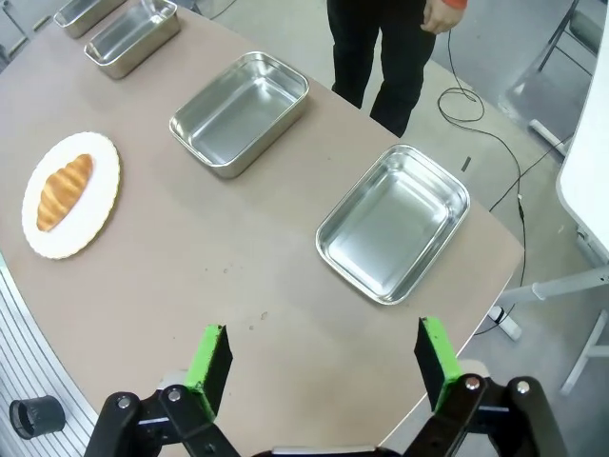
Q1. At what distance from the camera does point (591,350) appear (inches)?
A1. 42.7 inches

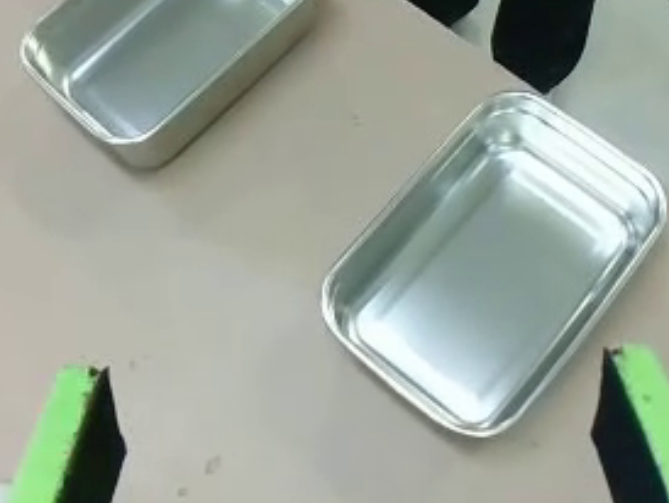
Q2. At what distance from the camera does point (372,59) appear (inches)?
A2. 22.9 inches

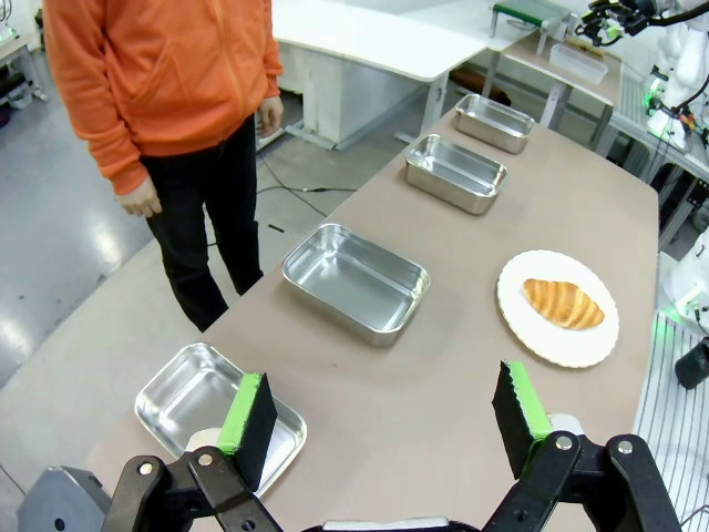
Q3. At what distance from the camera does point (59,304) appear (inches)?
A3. 58.5 inches

